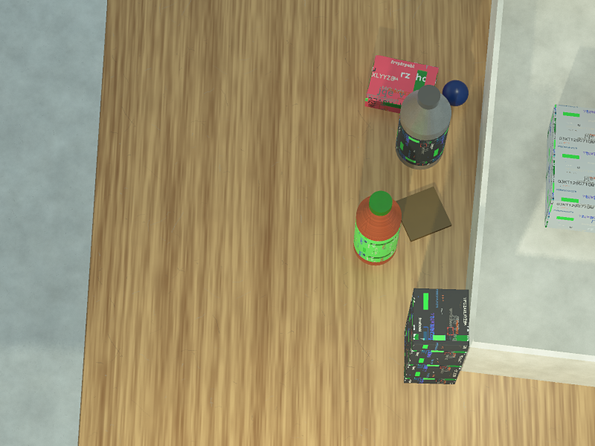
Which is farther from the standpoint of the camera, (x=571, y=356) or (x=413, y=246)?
(x=413, y=246)

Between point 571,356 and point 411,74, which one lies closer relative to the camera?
point 571,356

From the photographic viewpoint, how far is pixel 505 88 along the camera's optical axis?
223.6 cm

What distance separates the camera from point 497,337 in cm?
210.8

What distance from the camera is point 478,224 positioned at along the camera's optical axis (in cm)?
204.0

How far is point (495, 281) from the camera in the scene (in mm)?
2136

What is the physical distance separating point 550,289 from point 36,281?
49.14 inches

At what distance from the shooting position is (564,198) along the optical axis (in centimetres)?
206.5

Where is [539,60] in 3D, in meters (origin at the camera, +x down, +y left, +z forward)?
(-0.235, -0.350, 2.250)

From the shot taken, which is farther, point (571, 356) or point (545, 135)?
point (545, 135)

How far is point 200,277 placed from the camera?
214.2 centimetres

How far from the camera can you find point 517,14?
7.468ft

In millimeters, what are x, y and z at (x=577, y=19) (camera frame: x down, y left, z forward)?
(-297, -409, 2273)

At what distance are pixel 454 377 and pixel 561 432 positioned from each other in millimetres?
163

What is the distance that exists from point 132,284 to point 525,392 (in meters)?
0.555

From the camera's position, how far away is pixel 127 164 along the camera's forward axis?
86.61 inches

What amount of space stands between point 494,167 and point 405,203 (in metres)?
0.139
